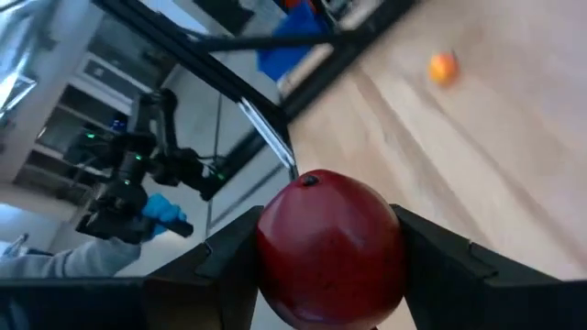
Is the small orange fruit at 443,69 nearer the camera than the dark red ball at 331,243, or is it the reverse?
The dark red ball
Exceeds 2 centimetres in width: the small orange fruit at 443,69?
Yes
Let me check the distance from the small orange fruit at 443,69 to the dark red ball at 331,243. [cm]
36.0 centimetres
